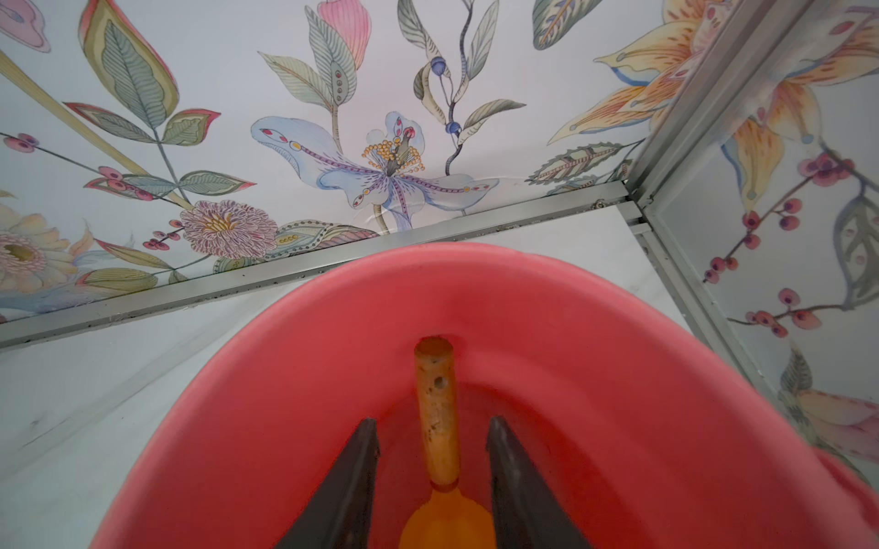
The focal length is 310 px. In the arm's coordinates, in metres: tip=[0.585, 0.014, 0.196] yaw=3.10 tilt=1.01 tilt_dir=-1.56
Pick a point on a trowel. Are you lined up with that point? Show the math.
Trowel: pixel (436, 409)
Going straight down, the gripper lands at: (443, 449)
Gap right in the image ~ -0.003 m
Gap up in the image ~ 0.017 m
Image right, in the arm's axes = (cos(yaw), sin(yaw)) = (cos(3.10), sin(3.10)) = (-0.999, 0.042)
Image up, in the arm's axes = (-sin(yaw), cos(yaw)) = (-0.042, -0.999)
Move = gap right * image right + gap up * image up = -0.003 * (-0.999, 0.042) + 0.017 * (-0.042, -0.999) = (0.002, -0.017) m
Goal = tip + move = (0.585, 0.014) + (0.002, -0.017) = (0.587, -0.003) m
Distance to move = sqrt(0.002**2 + (-0.017)**2) = 0.017 m
Lined up (within 0.02 m)? 0.017 < 0.02, so yes
